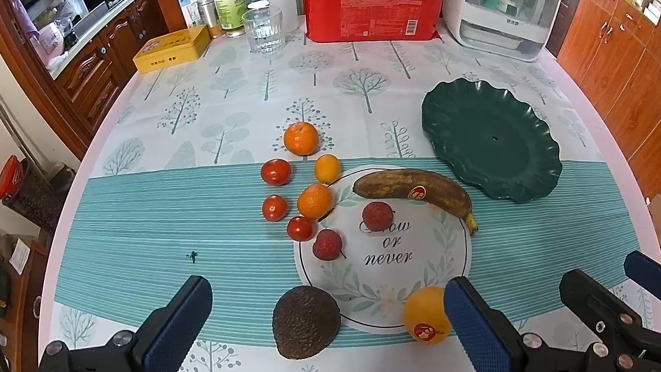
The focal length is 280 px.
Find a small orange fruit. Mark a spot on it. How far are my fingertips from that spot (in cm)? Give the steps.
Where the fingertips would meet: pixel (323, 273), depth ≈ 13.1 cm
Small orange fruit: pixel (314, 201), depth ≈ 30.4 cm
Forward = object depth - fingertip depth = 30.4 - 13.1 = 17.3 cm
Right of the fingertips ≈ -1.0 cm
Down from the fingertips ≈ -3.2 cm
Straight-line distance = sqrt(forward^2 + right^2 + down^2) = sqrt(17.3^2 + (-1.0)^2 + (-3.2)^2) = 17.6 cm
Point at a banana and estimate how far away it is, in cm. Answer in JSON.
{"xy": [432, 187], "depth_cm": 30.7}
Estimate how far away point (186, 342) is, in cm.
8.4
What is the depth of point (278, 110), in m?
0.43
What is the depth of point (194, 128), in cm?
42.1
